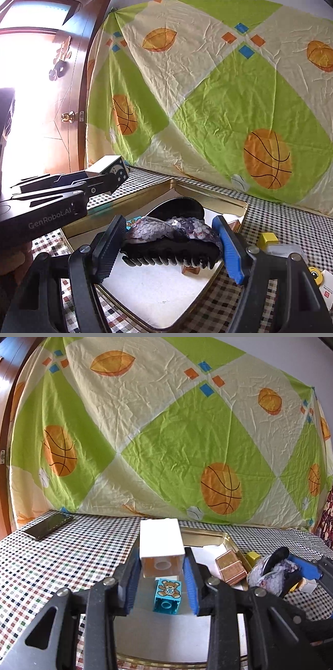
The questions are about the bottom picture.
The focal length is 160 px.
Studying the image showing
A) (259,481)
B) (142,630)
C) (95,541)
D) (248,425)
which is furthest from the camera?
(259,481)

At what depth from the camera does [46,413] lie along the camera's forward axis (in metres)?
0.322

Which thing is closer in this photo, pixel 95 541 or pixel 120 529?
pixel 95 541

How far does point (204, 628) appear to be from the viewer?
0.476 feet

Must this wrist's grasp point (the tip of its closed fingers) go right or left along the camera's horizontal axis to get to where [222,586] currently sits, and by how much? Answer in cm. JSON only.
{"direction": "right", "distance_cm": 3.5}

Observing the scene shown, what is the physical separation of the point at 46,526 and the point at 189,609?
393mm

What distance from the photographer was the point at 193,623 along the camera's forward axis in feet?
0.501

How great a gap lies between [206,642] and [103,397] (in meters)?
0.565

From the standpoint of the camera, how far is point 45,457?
1.202ft

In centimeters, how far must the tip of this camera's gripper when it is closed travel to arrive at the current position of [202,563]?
19.8

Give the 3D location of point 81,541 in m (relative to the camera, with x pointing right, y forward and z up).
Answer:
(-0.193, 0.311, -0.085)

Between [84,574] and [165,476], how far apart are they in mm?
328

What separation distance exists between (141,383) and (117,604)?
49.2 centimetres

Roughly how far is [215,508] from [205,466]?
13.5 centimetres

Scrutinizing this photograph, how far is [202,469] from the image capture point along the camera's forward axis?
1.447 feet

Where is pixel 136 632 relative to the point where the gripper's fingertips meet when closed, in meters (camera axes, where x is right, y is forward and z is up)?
(-0.029, 0.001, -0.103)

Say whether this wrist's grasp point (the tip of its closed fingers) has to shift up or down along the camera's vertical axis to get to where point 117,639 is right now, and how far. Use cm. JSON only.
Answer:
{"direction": "down", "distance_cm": 10.3}

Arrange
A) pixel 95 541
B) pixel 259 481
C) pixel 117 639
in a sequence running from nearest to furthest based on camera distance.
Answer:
1. pixel 117 639
2. pixel 95 541
3. pixel 259 481

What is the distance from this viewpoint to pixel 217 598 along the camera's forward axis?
0.063 metres

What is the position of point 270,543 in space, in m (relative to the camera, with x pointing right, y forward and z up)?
(0.344, 0.418, -0.126)

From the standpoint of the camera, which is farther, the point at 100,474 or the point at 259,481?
the point at 259,481

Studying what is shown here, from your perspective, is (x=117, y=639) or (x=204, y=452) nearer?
(x=117, y=639)

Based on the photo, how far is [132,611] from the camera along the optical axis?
16.1 centimetres

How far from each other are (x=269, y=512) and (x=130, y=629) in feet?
1.925

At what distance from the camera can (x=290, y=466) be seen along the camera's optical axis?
0.469 m

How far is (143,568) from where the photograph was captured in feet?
0.350

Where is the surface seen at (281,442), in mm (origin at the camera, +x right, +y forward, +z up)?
(437, 442, 239)
